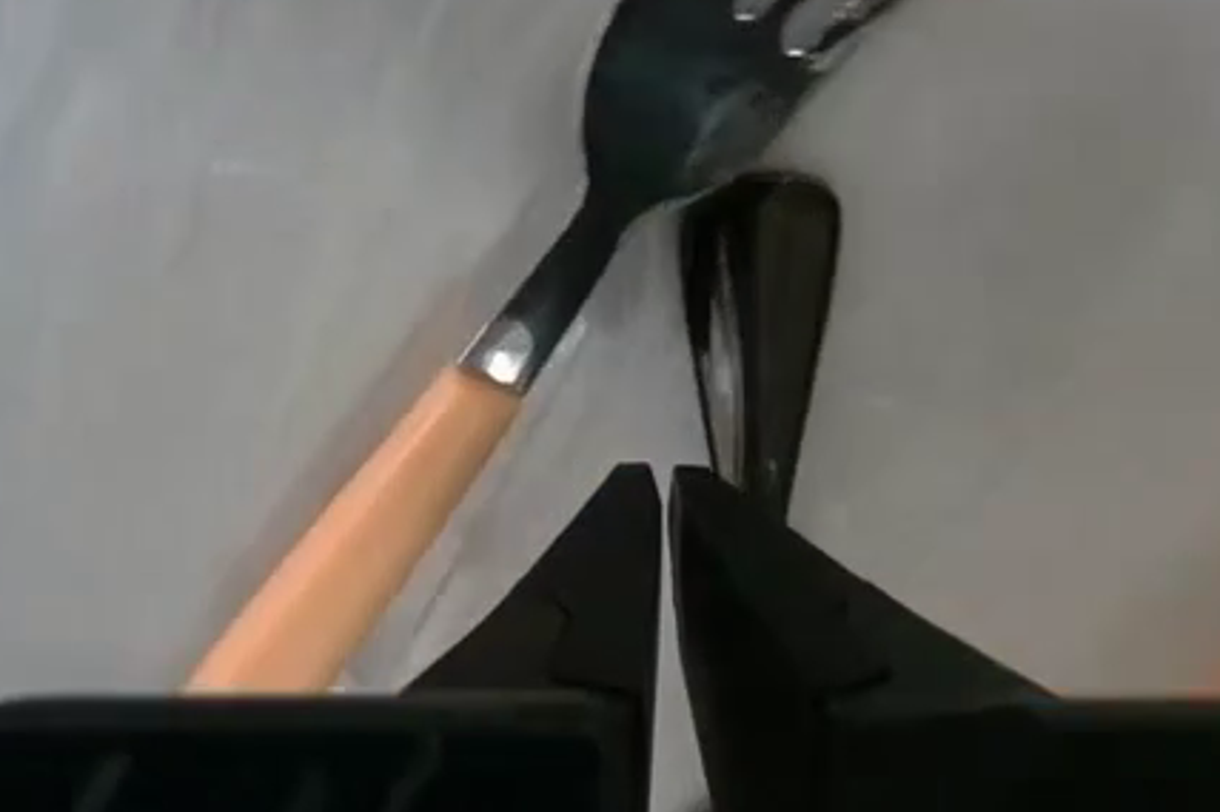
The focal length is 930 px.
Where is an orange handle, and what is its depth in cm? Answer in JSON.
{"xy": [303, 622], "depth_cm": 12.5}
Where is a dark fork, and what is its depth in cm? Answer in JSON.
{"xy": [696, 86], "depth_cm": 9.6}
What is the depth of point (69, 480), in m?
0.129
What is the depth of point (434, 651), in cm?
15.4
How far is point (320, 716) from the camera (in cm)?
3.4
